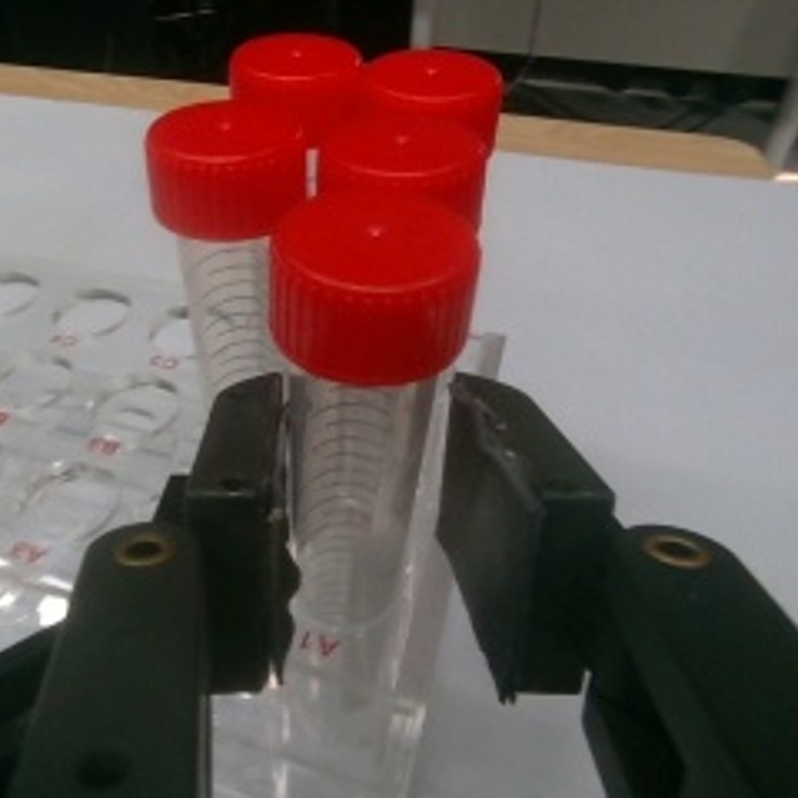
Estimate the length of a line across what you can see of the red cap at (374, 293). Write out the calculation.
Physical size ≈ 1.7 cm
Endpoints: (374, 194), (374, 384)
Size in pixels = 384 − 194 = 190 px
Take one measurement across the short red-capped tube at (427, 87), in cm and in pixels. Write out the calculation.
Physical size ≈ 2.0 cm
Endpoints: (364, 71), (499, 106)
Size in pixels = √((499 − 364)² + (106 − 71)²) = 139 px
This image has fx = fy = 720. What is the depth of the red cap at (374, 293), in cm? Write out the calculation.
Distance from the camera = focal length × physical size / size in pixels = 720 × 1.7 / 190 = 6.4 cm
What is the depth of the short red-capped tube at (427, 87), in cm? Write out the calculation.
Distance from the camera = focal length × physical size / size in pixels = 720 × 2.0 / 139 = 10.4 cm
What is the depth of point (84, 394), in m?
0.142
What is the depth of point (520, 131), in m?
0.430
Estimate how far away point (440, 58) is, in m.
0.108
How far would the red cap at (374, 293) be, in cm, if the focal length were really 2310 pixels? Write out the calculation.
Distance from the camera = focal length × physical size / size in pixels = 2310 × 1.7 / 190 = 20.7 cm
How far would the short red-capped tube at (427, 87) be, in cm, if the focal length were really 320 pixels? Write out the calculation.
Distance from the camera = focal length × physical size / size in pixels = 320 × 2.0 / 139 = 4.6 cm
